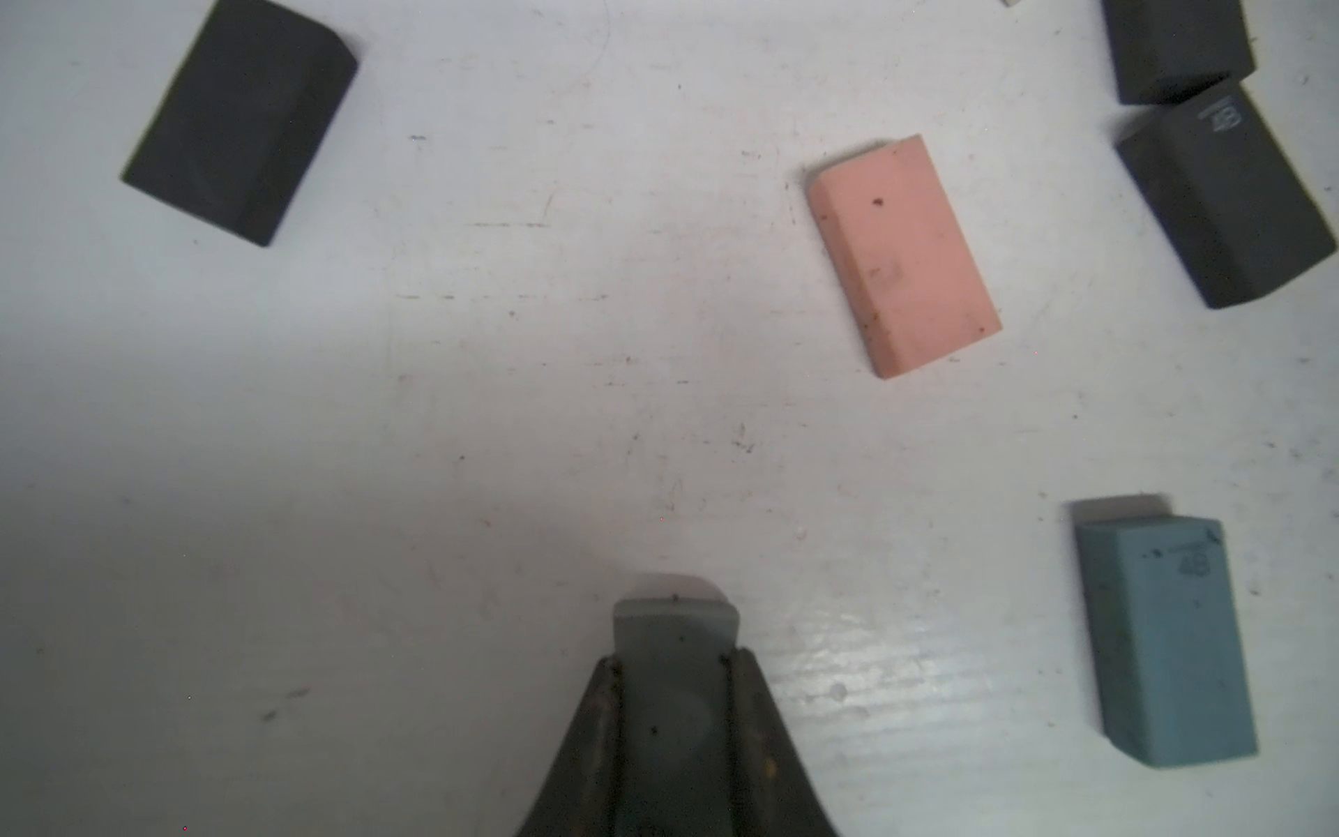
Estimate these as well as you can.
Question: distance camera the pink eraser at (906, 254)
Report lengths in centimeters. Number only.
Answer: 9.8

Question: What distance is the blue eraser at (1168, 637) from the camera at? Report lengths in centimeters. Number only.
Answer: 9.5

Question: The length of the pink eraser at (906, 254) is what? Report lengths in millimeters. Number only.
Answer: 43

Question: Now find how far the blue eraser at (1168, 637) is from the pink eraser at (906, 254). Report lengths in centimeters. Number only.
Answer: 9.0

